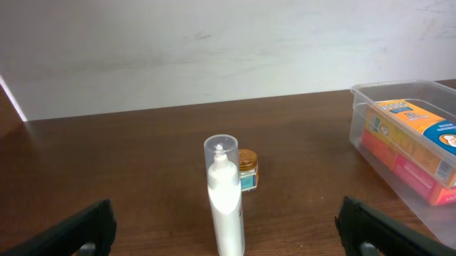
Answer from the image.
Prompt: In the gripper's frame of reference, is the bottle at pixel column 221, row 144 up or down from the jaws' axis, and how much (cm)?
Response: Shift 2.4cm down.

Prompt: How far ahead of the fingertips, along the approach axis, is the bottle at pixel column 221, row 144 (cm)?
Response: About 9.5cm.

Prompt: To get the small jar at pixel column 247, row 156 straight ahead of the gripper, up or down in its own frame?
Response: It's down.

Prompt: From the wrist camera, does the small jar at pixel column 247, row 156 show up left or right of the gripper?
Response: Right for the small jar at pixel column 247, row 156.

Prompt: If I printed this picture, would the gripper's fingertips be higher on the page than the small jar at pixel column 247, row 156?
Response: No.

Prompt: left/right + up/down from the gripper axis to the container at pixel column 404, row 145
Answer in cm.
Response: Go 22.0cm right and 7.2cm down.

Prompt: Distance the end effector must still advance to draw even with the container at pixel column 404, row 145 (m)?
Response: 0.177m along the approach axis.

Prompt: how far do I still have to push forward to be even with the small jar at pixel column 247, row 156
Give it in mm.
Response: 198mm forward.

